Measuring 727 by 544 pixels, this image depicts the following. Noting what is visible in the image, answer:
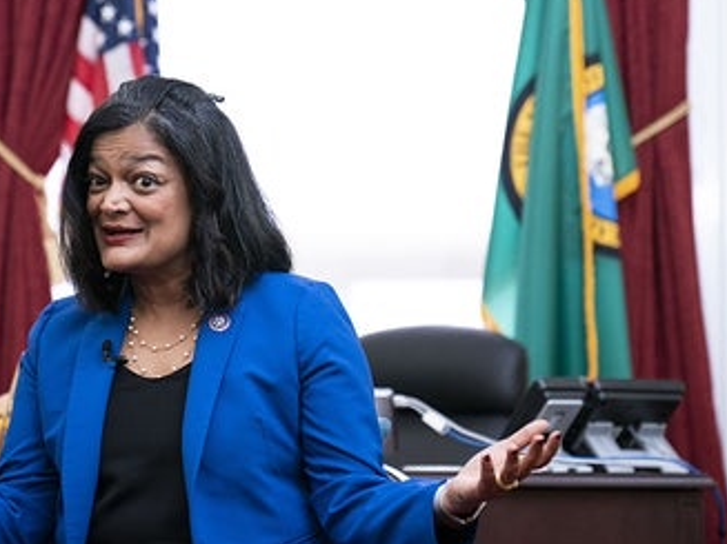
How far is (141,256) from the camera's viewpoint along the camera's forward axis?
2.13 m

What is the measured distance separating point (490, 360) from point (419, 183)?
1113 mm

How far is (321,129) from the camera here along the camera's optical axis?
16.0ft

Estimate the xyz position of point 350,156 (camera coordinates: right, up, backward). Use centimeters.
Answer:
(-4, 37, -486)

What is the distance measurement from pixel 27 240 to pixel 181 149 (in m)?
2.71

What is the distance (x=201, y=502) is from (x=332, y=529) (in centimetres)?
19

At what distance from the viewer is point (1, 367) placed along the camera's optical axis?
4.71 meters

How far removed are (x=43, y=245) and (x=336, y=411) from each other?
2.82 meters

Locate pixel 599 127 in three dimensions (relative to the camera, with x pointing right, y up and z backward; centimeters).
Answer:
(71, 43, -457)

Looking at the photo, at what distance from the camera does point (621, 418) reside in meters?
3.34

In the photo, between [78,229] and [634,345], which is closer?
[78,229]

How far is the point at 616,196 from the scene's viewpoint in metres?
4.56

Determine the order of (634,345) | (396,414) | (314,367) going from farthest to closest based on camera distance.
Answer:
1. (634,345)
2. (396,414)
3. (314,367)

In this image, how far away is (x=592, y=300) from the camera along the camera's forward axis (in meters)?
4.51

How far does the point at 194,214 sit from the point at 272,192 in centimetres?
271

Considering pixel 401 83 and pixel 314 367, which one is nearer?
pixel 314 367

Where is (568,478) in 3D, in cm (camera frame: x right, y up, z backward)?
(40, -41, -299)

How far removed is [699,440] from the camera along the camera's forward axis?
4498mm

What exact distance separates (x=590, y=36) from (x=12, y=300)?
77.0 inches

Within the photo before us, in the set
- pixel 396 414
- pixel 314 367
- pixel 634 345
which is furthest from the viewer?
pixel 634 345

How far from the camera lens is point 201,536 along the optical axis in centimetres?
202

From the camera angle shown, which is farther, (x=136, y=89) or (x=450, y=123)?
(x=450, y=123)

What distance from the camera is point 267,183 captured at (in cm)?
488
